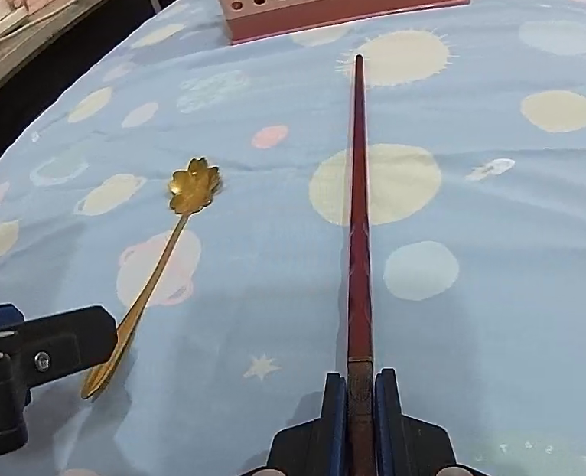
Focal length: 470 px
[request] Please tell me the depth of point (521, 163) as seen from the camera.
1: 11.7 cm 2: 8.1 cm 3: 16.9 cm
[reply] 3
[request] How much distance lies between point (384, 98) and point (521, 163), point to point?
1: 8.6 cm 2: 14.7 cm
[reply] 1
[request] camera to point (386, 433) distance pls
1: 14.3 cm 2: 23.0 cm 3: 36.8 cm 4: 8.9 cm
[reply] 4
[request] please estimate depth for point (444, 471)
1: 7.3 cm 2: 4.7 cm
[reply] 1
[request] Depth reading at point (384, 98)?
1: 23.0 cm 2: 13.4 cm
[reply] 1
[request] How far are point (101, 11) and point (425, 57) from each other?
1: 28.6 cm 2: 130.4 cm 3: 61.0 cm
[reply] 3
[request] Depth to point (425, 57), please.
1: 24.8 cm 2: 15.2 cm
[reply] 1
